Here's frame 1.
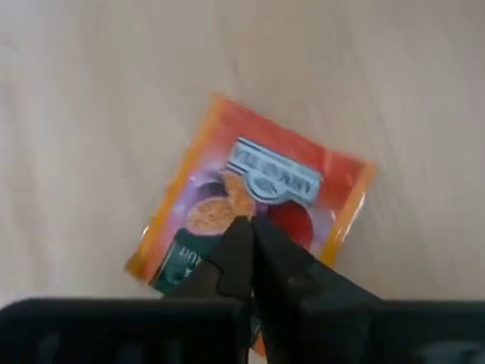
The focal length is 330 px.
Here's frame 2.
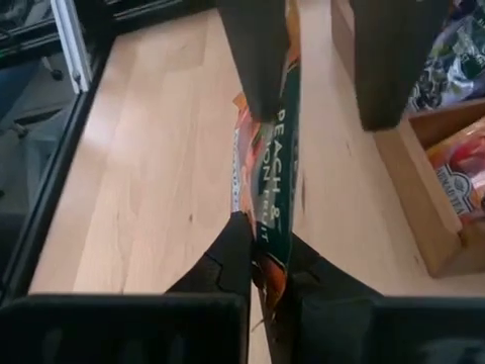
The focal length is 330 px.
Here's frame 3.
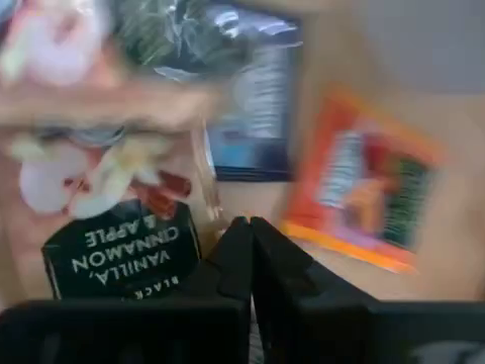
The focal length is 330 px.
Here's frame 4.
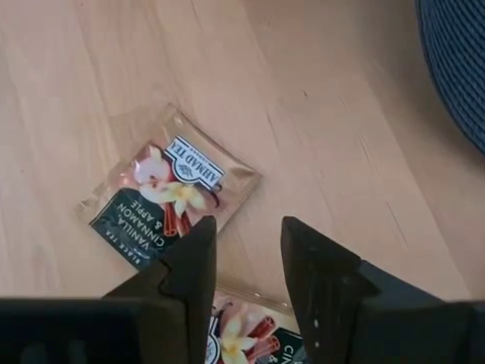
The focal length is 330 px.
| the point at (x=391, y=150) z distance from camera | 7.0 in |
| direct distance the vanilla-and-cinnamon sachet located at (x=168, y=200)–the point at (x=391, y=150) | 4.7 in |
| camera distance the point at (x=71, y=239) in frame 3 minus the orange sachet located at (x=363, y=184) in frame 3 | -2.3 in |
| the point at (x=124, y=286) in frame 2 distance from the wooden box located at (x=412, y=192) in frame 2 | 8.3 in |
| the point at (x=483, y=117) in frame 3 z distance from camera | 7.6 in |
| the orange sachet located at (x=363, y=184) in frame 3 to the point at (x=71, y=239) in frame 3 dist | 4.6 in |
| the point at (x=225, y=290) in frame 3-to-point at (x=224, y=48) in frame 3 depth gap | 1.7 in |
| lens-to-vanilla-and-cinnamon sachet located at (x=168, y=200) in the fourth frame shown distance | 6.7 in |
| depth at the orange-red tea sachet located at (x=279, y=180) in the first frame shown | 4.7 in |
